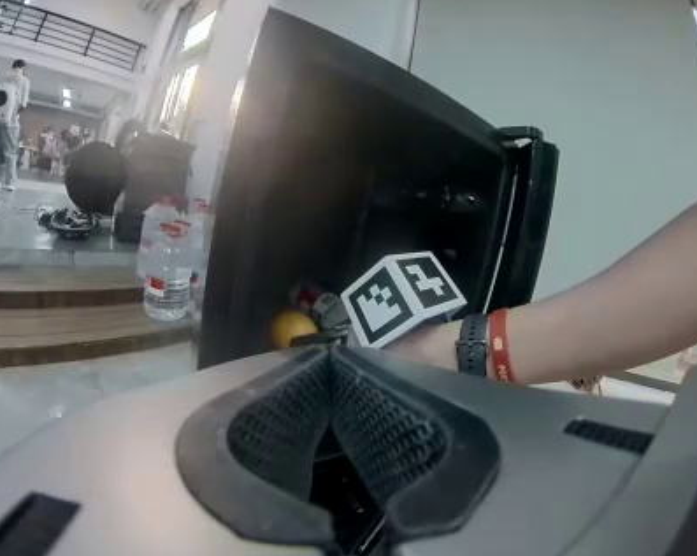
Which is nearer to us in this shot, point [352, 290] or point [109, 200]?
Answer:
point [352, 290]
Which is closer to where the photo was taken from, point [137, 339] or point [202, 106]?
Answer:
point [137, 339]
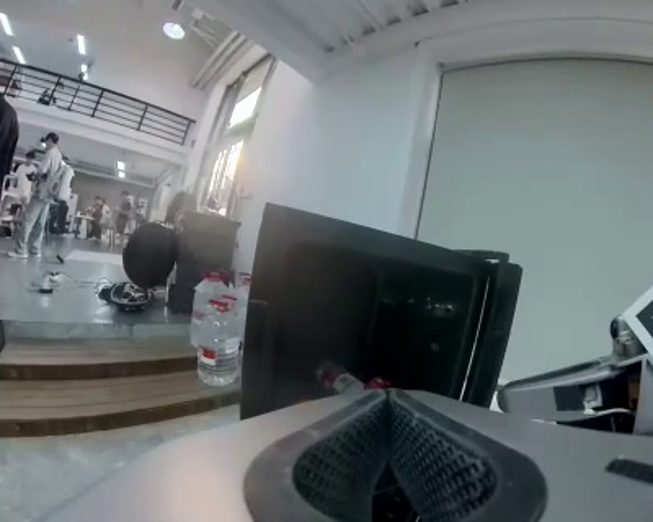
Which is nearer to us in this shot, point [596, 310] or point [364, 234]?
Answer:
point [364, 234]
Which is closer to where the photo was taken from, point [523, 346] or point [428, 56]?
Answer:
point [523, 346]
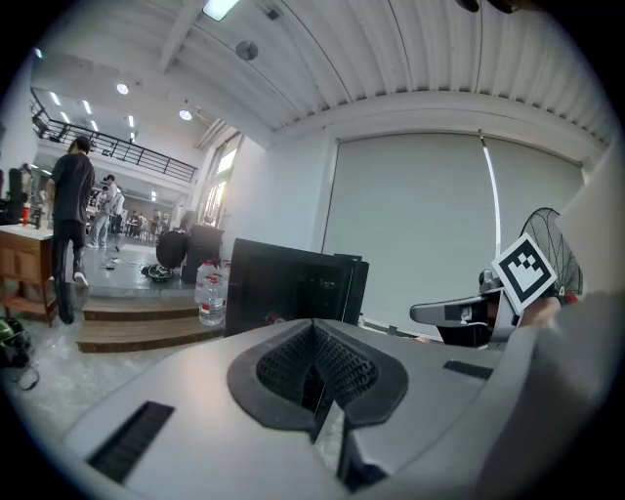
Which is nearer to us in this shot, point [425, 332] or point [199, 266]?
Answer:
point [425, 332]
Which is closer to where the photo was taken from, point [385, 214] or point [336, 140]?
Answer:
point [385, 214]
